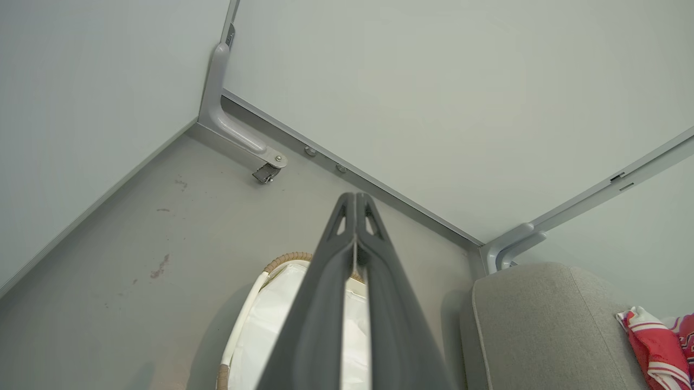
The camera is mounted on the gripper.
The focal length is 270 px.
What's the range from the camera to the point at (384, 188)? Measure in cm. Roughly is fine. I'd estimate 79 cm.
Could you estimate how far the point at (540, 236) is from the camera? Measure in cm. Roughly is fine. Approximately 81 cm.
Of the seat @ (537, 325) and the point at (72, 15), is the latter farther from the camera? Nope.
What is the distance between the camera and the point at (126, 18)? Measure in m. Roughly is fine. That's 0.25 m.
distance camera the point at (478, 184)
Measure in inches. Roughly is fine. 29 in from the camera.
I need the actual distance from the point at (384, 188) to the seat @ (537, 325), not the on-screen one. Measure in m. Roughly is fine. I get 0.47 m.
